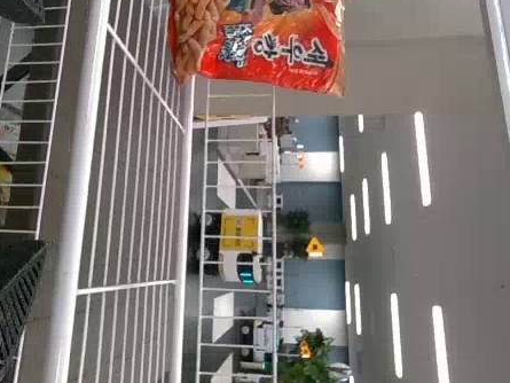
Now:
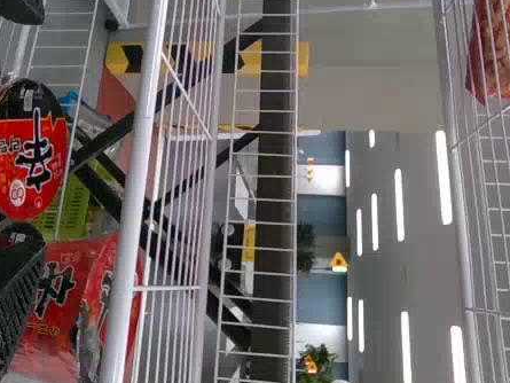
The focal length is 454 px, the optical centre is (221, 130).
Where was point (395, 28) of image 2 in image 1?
[384, 10]
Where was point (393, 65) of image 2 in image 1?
[383, 48]
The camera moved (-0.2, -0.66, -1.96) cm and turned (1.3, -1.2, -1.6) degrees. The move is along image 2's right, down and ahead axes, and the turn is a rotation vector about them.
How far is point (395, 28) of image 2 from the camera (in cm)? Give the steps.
In image 1: (384, 10)
Lens distortion: small
Without the rotation = (384, 10) rotated by (-1.3, 1.2, 1.6) degrees = (397, 25)
Disparity in y = 25 - 28 = -3 px, too small to triangulate
Estimated depth ≈ 167.3 cm
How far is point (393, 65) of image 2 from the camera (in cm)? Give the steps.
In image 1: (383, 48)
Lens distortion: small
Without the rotation = (383, 48) rotated by (-1.3, 1.2, 1.6) degrees = (395, 63)
Disparity in x = 395 - 393 = 2 px, too small to triangulate
Estimated depth ≈ 165.5 cm
